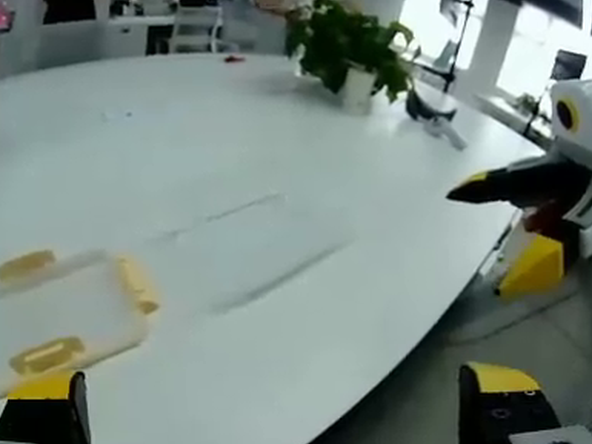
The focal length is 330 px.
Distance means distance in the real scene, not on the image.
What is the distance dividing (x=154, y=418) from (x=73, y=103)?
25.96 inches

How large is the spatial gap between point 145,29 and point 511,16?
17.101ft

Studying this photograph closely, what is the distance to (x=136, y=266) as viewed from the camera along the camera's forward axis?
0.905ft

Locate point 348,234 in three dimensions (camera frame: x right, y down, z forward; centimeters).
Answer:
(6.3, 1.5, 39.3)

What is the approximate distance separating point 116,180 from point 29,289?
19.4cm

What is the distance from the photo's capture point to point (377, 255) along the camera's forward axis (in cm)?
37.3

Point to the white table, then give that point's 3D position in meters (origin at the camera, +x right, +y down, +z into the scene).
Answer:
[236, 160], at (-0.088, -0.092, 0.474)

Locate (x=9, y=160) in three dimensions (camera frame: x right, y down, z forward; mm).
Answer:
(-437, -97, 352)

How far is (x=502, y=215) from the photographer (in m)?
0.56

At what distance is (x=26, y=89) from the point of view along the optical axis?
23.23 inches

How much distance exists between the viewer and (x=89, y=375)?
18.5 cm

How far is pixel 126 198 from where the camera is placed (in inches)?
13.78

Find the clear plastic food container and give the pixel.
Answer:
[51, 323]

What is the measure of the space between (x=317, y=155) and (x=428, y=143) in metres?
0.39

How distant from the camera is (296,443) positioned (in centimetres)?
19.0

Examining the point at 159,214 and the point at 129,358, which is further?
the point at 159,214

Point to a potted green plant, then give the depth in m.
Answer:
(349, 43), 0.721 m

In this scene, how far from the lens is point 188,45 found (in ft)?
8.45

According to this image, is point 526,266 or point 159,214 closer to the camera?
point 526,266

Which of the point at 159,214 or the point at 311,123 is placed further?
the point at 311,123
